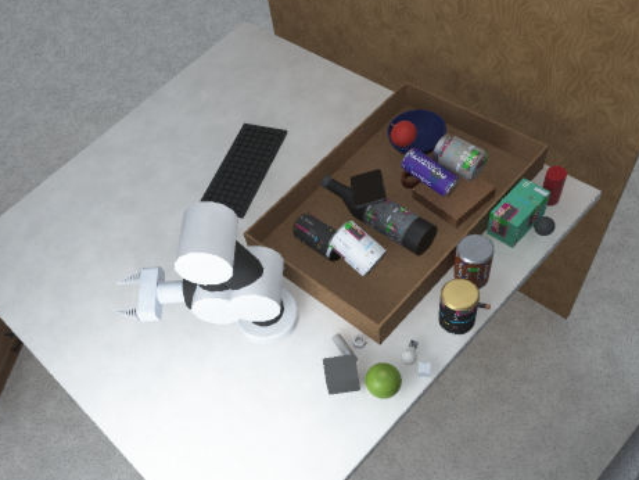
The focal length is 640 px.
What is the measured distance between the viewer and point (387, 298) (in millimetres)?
1430

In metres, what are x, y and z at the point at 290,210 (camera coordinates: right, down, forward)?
(-0.072, -0.073, 1.590)

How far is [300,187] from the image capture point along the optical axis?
157.3 cm

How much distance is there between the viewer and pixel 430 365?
4.282ft

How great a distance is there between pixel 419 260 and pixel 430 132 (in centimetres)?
38.1

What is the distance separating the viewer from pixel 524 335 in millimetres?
2158

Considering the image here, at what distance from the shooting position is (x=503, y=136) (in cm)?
160.7

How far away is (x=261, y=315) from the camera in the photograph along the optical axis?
4.298 feet

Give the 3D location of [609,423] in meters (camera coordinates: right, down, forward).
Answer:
(0.856, 0.547, 1.961)

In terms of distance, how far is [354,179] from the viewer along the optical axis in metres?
1.561

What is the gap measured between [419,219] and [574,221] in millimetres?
348

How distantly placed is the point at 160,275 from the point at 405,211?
1.848ft

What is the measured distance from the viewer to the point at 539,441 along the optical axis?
1.948 m

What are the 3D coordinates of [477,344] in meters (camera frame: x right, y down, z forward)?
(0.518, 0.346, 2.155)

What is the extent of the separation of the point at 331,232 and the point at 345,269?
0.303 ft

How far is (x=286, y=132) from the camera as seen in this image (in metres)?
1.758
